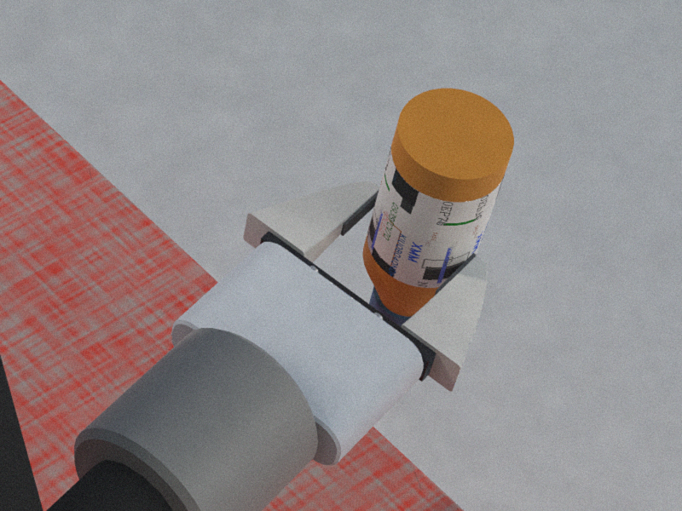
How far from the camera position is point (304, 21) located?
2.438 metres

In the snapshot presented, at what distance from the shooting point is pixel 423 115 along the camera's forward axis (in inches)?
33.84

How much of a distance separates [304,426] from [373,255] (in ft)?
0.384

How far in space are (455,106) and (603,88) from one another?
1519 mm

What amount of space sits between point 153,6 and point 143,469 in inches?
67.79

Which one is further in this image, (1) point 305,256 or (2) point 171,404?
(1) point 305,256

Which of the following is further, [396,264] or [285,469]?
[396,264]

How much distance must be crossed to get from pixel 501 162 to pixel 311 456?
142 mm

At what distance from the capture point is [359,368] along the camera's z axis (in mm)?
840

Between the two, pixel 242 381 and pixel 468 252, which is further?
pixel 468 252

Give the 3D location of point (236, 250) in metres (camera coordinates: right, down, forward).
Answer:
(-0.109, -0.005, 2.180)

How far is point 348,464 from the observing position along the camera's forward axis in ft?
3.211

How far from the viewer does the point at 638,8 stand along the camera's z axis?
2456mm

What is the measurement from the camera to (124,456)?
2.572 feet

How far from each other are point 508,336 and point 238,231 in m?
0.313

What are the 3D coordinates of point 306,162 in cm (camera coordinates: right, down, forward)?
(-3.7, -10.1, 227.3)

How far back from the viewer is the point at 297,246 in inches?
34.51

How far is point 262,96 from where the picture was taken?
2.347m

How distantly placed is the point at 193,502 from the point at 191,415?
3.4 centimetres

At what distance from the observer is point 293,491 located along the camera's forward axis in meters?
0.967

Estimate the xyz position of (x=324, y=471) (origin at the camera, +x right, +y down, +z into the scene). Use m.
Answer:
(-0.008, 0.101, 0.976)
